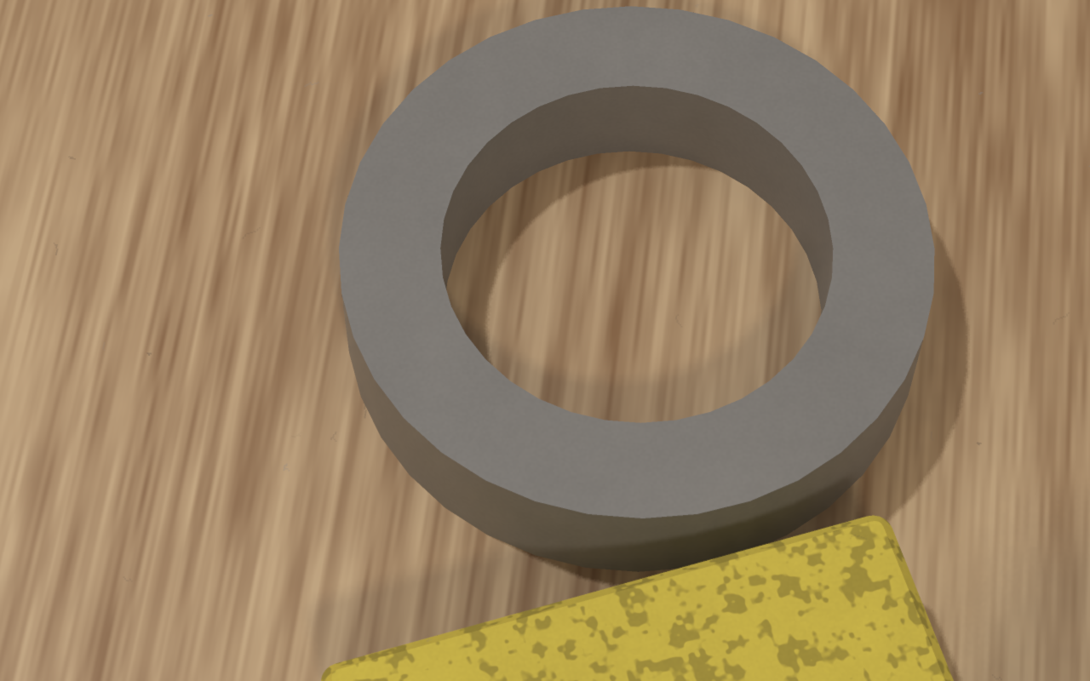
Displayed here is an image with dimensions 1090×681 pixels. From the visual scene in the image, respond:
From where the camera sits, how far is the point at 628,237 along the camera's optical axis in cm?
53.7

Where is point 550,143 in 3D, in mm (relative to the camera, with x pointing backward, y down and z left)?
(-537, -40, -1)

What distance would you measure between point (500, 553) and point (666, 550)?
0.033 metres

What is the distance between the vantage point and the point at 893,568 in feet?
1.538

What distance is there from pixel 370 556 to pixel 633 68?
0.112 meters

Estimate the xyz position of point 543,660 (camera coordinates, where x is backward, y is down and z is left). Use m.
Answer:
(-0.460, 0.056, 0.000)

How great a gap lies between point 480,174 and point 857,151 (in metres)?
0.075

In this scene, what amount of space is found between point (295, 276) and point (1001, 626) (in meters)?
0.157

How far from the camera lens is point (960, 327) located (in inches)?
20.74

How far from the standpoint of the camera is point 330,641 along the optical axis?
0.493m

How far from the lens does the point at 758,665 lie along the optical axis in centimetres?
46.0

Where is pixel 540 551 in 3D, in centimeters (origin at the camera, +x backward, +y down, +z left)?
(-50.0, 4.0, 0.1)

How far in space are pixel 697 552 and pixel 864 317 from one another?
0.180ft

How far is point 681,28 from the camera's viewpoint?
1.748ft

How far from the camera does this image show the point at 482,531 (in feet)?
1.654

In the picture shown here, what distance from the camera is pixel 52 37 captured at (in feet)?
1.838

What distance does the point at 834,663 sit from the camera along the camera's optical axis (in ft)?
1.509

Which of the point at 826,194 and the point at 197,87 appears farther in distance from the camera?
the point at 197,87

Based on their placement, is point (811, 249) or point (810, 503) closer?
point (810, 503)

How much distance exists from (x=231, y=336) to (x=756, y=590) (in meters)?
0.125

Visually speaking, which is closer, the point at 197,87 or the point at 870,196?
the point at 870,196
